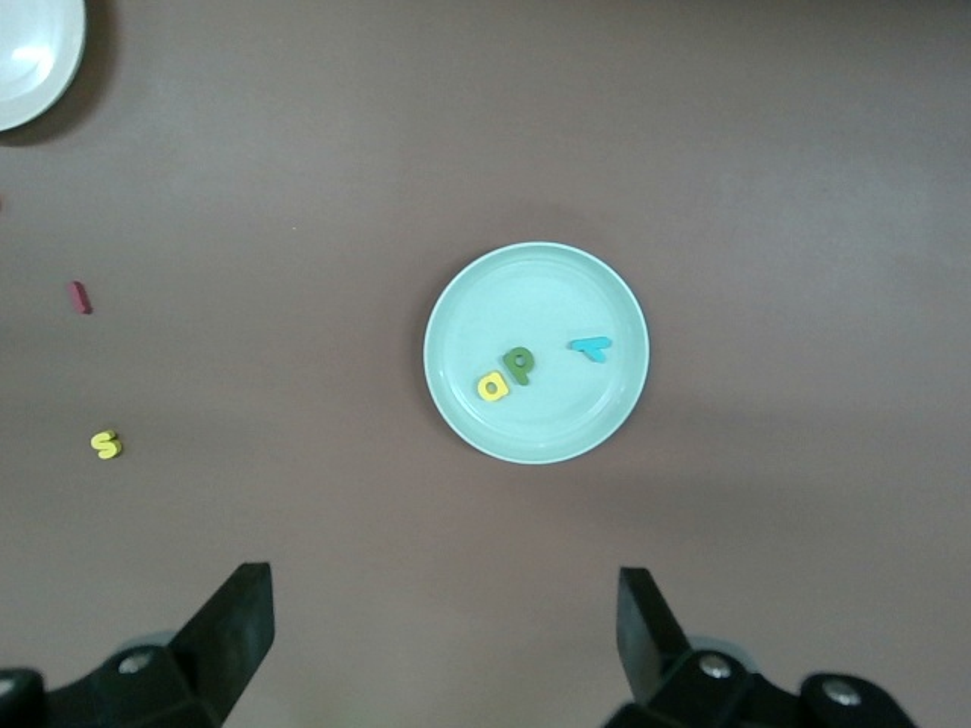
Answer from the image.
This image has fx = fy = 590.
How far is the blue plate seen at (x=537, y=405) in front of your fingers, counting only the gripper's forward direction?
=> 38.2 centimetres
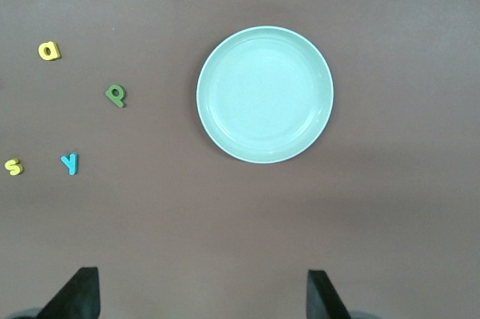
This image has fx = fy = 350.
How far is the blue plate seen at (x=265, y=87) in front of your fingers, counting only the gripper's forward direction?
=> 37.8 centimetres
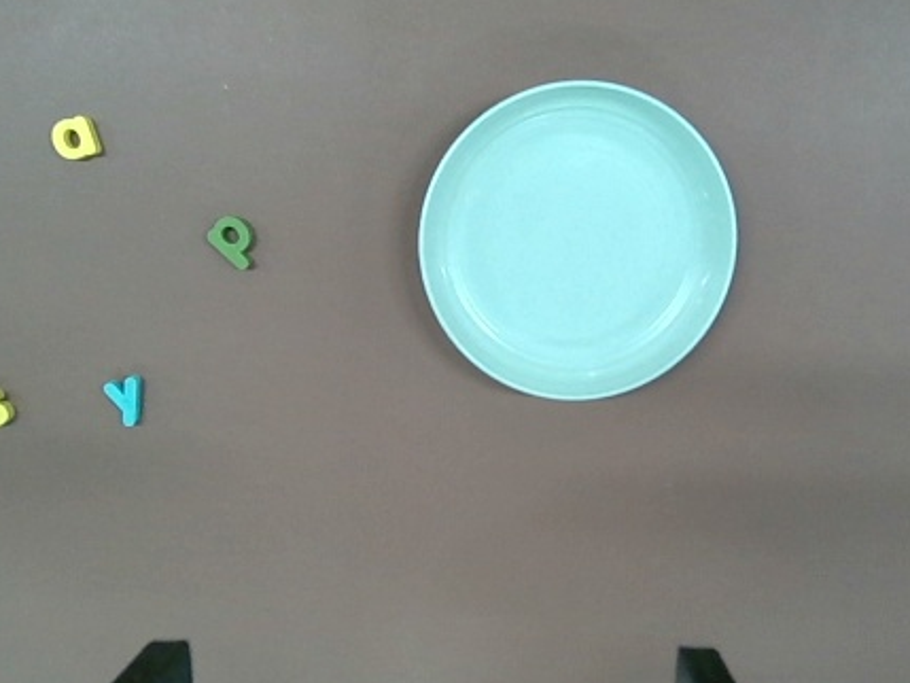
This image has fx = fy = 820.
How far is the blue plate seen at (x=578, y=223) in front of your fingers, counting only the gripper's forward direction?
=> 37.9 centimetres
